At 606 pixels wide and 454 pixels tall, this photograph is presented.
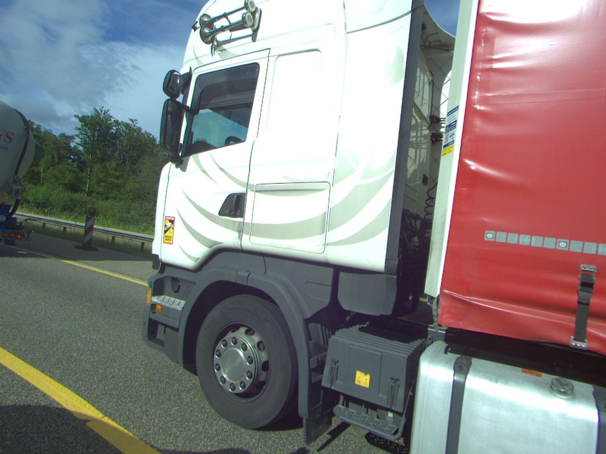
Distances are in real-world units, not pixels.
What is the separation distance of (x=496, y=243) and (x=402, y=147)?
78 cm

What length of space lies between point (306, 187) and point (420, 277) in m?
0.98

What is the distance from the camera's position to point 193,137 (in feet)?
11.0

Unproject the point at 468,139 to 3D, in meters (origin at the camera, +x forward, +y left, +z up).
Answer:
(2.18, -0.97, 0.49)

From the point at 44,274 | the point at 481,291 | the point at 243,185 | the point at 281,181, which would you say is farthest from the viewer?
the point at 44,274

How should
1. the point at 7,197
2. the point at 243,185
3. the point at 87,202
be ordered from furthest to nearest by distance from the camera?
the point at 87,202, the point at 7,197, the point at 243,185

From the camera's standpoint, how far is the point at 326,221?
2.56m

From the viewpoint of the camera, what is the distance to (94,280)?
7.94 meters

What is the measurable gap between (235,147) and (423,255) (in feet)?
5.57

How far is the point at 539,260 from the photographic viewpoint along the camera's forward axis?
2.22 metres

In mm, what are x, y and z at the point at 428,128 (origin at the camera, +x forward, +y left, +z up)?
(2166, -725, 549)

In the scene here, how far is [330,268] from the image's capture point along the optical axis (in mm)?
2531

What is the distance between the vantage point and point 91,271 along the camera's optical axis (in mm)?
9043

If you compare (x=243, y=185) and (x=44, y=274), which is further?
(x=44, y=274)

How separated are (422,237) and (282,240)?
3.30 ft

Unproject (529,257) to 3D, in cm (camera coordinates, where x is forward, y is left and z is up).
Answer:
(224, -137, -18)

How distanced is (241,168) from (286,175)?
0.43 meters

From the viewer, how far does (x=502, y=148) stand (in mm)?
1955

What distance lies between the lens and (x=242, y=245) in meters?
2.90

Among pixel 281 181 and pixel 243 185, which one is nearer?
pixel 281 181

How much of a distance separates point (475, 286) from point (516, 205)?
664mm

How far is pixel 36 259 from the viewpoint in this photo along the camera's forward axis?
9.77m

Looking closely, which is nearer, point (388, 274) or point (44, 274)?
point (388, 274)
